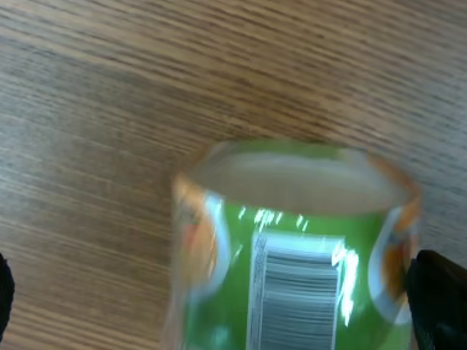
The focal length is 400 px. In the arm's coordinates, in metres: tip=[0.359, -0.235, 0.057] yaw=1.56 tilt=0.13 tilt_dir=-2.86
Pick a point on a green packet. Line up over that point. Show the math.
Green packet: at (250, 302)
Going straight down, the gripper lands at: (208, 263)
Gap right in the picture ≈ 0.010 m
Gap up in the picture ≈ -0.007 m
Picture right, in the arm's axes = (cos(yaw), sin(yaw)) = (cos(1.56), sin(1.56)) = (0.011, 1.000)
Picture up, in the arm's axes = (-sin(yaw), cos(yaw)) = (-1.000, 0.011)
Move = gap right · picture right + gap up · picture up = 0.010 · (0.011, 1.000) + (-0.007) · (-1.000, 0.011) = (0.007, 0.010) m
Goal = tip + move = (0.359, -0.235) + (0.007, 0.010) = (0.366, -0.225) m
Distance to move = √(0.007² + 0.010²) = 0.012 m
Lined up before moving (within 0.02 m)? 0.012 < 0.02, so yes
